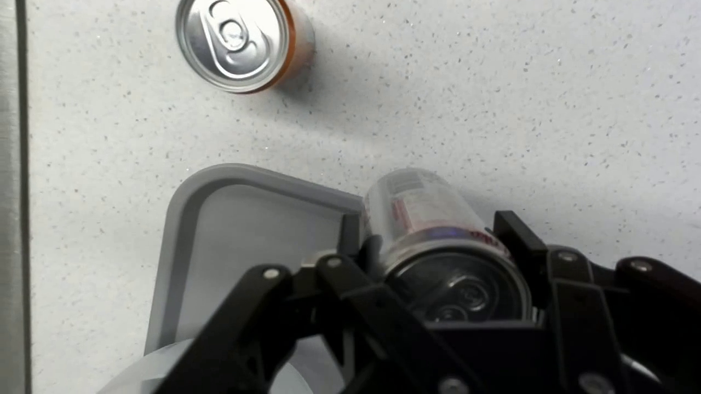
The photo places the surface at (594,311) at a depth of 9cm.
The photo places the surface at (368,125) at a depth of 30cm.
The photo places the silvery-white can at (424,199) at a depth of 16cm.
The photo places the surface at (381,320) at a depth of 9cm.
The photo places the surface at (520,113) at a depth of 30cm.
The photo places the surface at (371,65) at a depth of 29cm.
By my estimate, the surface at (210,37) is 19cm from the camera.
From the lens, the surface at (334,76) is about 29cm away.
